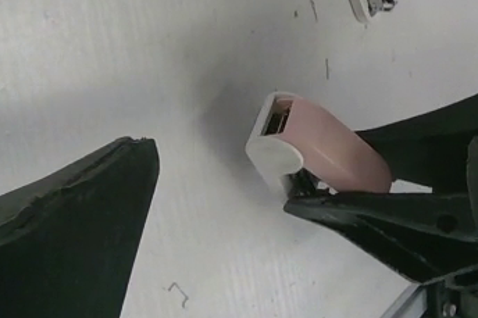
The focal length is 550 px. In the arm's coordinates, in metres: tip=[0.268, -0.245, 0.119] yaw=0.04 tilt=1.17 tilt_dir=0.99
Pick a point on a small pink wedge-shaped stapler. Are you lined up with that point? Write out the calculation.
Small pink wedge-shaped stapler: at (300, 145)
Spot straight below the gripper: (97, 122)
Offset right in the image ≈ 0.060 m
Offset up in the image ≈ -0.011 m
Image right, in the arm's axes = (cos(yaw), sin(yaw)) = (cos(0.04), sin(0.04)) = (0.999, 0.040)
Image up, in the arm's axes = (-sin(yaw), cos(yaw)) = (-0.040, 0.999)
Move = offset right * image right + offset up * image up = 0.060 * (0.999, 0.040) + (-0.011) * (-0.040, 0.999) = (0.060, -0.009) m
New position = tip + move = (0.268, -0.245) + (0.060, -0.009) = (0.328, -0.254) m
Length of the move = sqrt(0.060^2 + (-0.009)^2) = 0.061 m
Lined up (within 0.02 m)? 0.061 >= 0.02, so no
